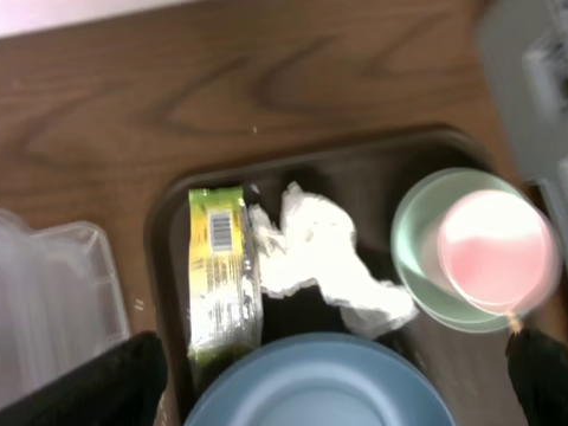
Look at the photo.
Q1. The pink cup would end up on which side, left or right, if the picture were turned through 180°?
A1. left

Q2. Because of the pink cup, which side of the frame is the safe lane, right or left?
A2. left

